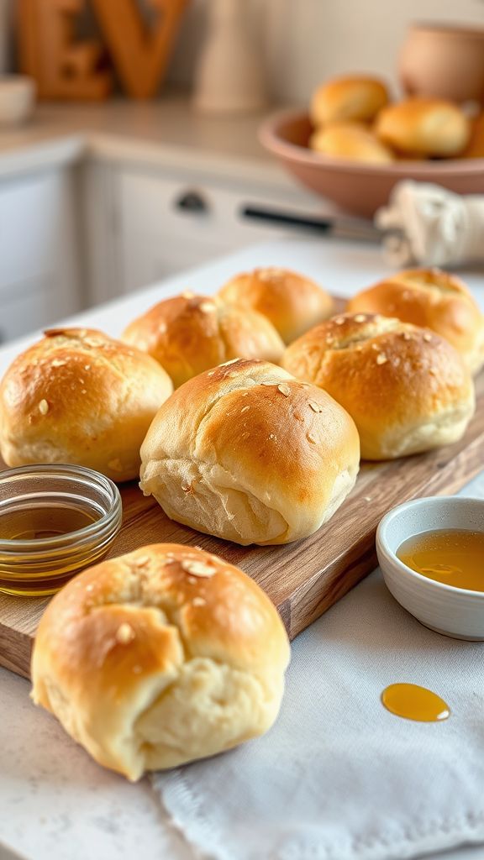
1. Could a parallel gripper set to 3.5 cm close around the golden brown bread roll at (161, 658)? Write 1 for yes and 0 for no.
0
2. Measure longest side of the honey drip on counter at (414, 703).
2.5 cm.
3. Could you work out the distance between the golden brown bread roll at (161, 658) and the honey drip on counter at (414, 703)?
9.6 cm.
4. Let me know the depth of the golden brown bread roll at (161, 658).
47.0 cm.
